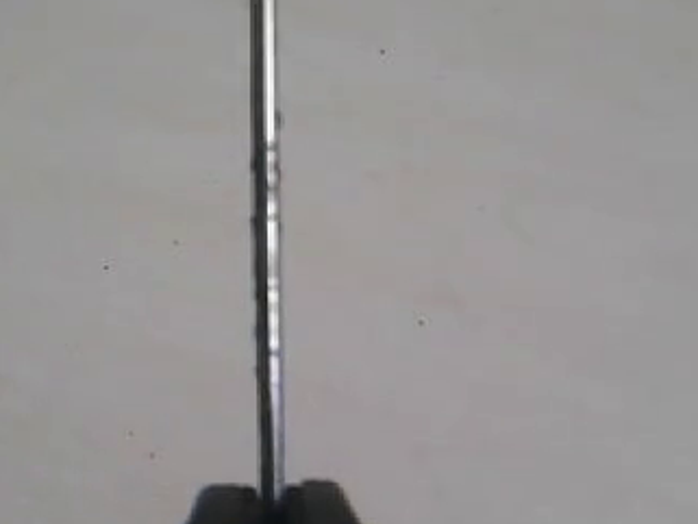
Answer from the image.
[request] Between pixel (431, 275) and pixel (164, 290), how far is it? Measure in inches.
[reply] 2.9 in.
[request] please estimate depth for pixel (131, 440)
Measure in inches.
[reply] 11.0 in.
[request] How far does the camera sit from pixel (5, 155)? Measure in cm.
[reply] 30.1 cm.
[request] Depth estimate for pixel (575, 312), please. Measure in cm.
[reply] 30.4 cm.
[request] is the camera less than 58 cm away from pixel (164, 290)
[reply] Yes.
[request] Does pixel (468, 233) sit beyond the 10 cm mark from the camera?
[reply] Yes.
